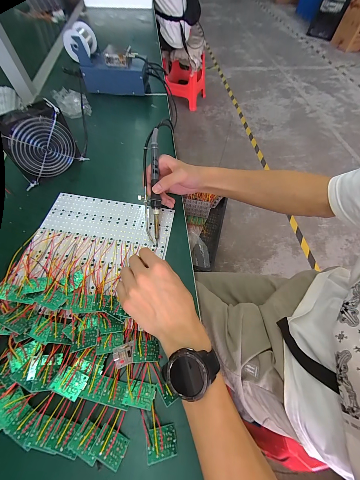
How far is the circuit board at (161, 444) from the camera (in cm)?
22.2
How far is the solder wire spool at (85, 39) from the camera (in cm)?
53.2
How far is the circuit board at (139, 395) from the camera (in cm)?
24.2
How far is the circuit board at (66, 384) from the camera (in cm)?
23.6
